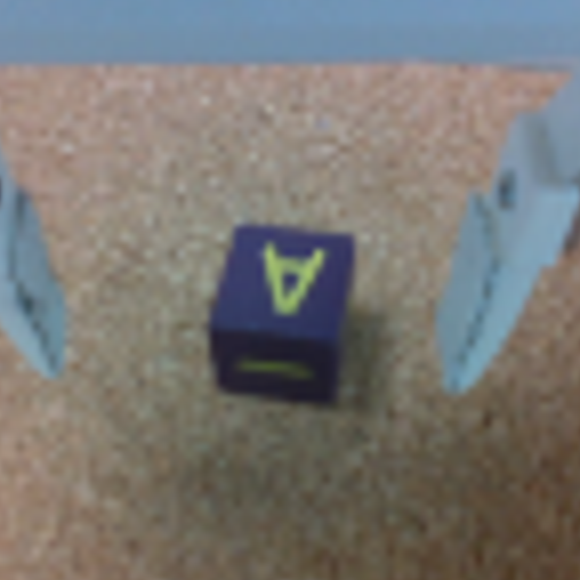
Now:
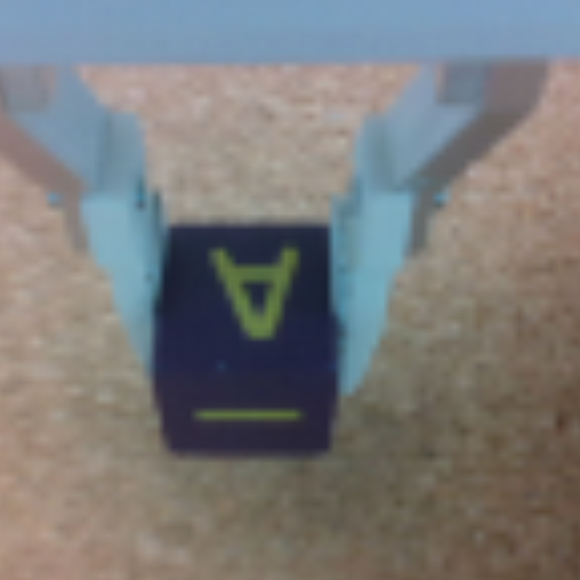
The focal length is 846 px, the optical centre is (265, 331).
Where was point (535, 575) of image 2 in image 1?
[439, 557]
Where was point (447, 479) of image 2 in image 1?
[371, 461]
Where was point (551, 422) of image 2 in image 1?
[479, 419]
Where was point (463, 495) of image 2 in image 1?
[384, 477]
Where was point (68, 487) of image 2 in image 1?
[21, 432]
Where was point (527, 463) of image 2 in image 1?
[449, 454]
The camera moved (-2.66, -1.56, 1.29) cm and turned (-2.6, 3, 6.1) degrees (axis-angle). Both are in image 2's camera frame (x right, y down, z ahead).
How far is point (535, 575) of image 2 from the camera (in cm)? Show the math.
In image 1: (439, 557)
Lens distortion: small
Corrected for the turn = (439, 557) rotated by (2.6, -3, -6.1) degrees = (412, 497)
Disparity in x = 412 - 535 = -123 px
Pixels from centre = 412 - 265 = 147 px
Depth = (focal length * move right - pixels from centre * move ahead) / disparity = (846 * (-2.66) - 147 * 1.29) / (-123) = (-2250.36 - 189.63) / (-123) = -2439.99 / (-123) = 19.8 cm
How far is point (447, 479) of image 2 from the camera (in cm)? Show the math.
In image 1: (371, 461)
Lens distortion: small
Corrected for the turn = (371, 461) rotated by (2.6, -3, -6.1) degrees = (337, 412)
Disparity in x = 337 - 447 = -110 px
Pixels from centre = 337 - 265 = 72 px
Depth = (focal length * move right - pixels from centre * move ahead) / disparity = (846 * (-2.66) - 72 * 1.29) / (-110) = (-2250.36 - 92.88) / (-110) = -2343.24 / (-110) = 21.3 cm
